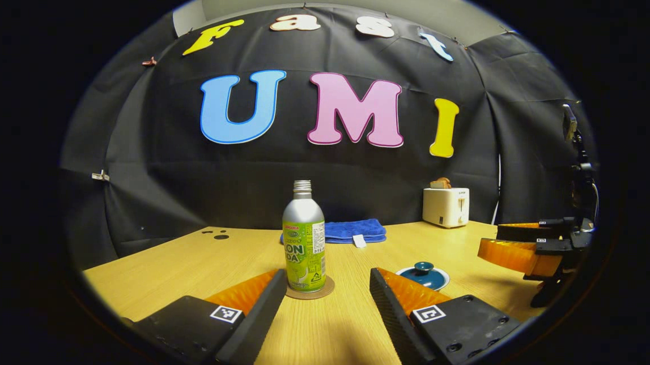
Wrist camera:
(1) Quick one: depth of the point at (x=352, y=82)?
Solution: Approximately 22.8 inches.
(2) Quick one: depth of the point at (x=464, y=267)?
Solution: Approximately 9.6 inches.
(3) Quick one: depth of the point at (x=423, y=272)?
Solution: Approximately 7.3 inches.
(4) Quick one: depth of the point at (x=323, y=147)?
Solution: Approximately 23.1 inches.
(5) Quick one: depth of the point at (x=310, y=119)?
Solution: Approximately 22.4 inches.
